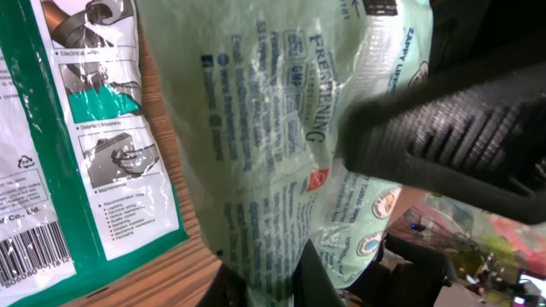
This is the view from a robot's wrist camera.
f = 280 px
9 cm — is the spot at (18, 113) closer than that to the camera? no
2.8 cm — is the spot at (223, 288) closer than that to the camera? no
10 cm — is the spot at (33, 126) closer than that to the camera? no
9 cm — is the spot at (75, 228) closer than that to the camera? no
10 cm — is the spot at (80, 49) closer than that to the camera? no
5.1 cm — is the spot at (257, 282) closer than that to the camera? no
